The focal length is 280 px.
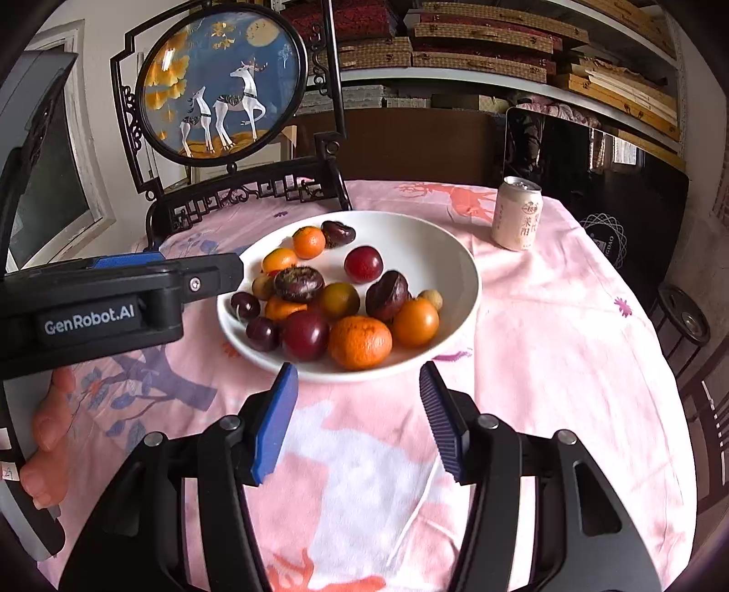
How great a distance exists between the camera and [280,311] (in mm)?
223

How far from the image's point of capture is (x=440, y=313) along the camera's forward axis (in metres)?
0.24

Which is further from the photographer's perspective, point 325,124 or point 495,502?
point 325,124

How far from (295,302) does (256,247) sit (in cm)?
13.2

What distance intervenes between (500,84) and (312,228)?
100.5 cm

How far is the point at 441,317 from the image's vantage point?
0.780ft

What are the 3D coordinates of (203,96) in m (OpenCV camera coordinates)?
(-0.254, -0.326, 0.315)

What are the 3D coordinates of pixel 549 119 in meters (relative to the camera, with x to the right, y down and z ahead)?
(0.654, -0.616, 0.661)

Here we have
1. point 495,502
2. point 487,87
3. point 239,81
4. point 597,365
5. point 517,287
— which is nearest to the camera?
point 495,502

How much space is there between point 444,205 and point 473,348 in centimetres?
30.8

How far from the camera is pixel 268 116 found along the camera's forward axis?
371 millimetres

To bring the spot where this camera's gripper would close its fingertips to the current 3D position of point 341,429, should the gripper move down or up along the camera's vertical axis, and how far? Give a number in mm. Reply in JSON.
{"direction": "down", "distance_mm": 54}

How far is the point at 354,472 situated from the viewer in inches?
6.04

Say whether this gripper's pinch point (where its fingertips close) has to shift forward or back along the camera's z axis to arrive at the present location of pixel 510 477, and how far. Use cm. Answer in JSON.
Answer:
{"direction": "back", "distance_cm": 7.7}

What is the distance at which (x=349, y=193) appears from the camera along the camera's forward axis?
1.692 ft

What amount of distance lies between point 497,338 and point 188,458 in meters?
0.24

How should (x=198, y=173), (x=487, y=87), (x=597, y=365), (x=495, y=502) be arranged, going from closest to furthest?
(x=495, y=502), (x=597, y=365), (x=487, y=87), (x=198, y=173)

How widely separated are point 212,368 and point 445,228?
34.7cm

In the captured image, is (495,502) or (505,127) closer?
(495,502)

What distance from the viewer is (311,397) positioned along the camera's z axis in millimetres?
198

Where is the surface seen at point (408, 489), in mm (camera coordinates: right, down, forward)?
(29, 118, 142)

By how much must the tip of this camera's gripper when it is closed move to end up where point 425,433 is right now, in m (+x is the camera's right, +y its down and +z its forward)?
(0.043, 0.055, 0.041)

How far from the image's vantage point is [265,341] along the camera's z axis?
0.20 m

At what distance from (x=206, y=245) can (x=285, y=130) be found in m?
0.88

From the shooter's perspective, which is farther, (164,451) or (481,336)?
(481,336)

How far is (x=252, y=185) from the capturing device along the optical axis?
444 mm

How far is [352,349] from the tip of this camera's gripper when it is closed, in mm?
55
